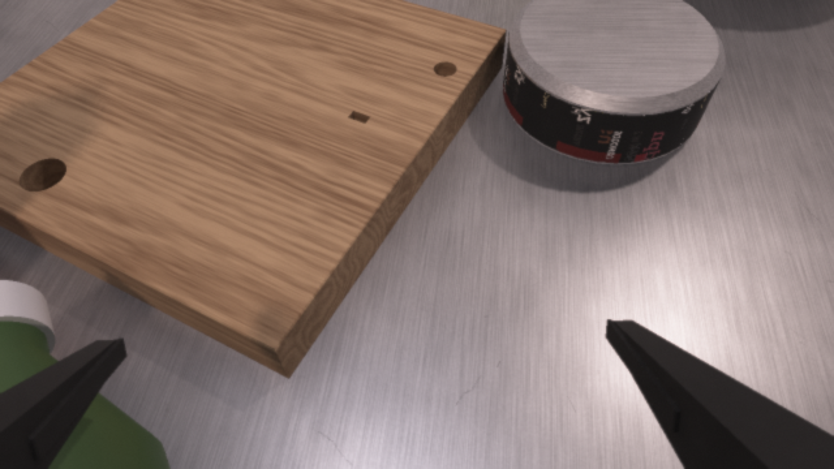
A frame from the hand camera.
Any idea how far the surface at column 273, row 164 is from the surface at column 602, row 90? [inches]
4.9
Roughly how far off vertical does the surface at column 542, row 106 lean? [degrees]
0
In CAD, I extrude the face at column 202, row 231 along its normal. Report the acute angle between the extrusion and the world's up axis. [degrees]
0
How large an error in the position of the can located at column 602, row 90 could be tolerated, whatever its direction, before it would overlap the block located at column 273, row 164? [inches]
0.2
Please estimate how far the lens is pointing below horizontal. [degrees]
54
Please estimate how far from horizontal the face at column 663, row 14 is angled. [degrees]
0
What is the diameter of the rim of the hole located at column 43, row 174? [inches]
0.6
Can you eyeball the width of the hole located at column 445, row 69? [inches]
0.4
